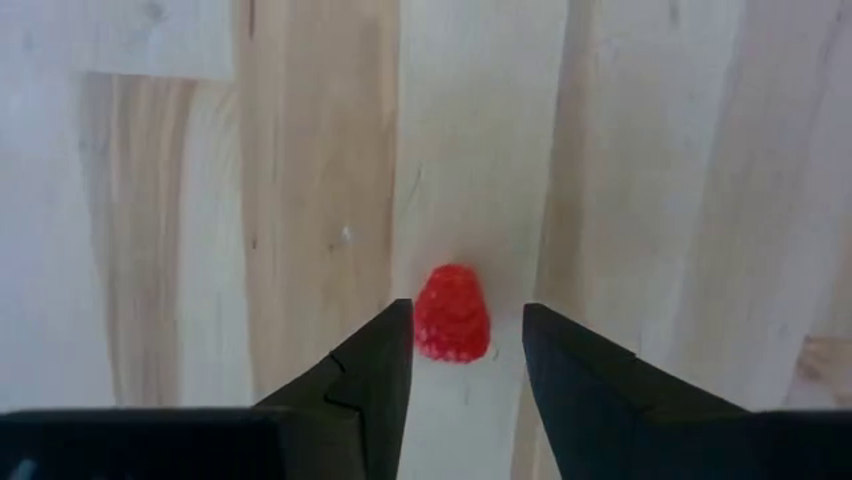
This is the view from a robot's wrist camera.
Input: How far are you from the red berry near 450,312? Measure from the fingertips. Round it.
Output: About 1 cm from the red berry near 450,312.
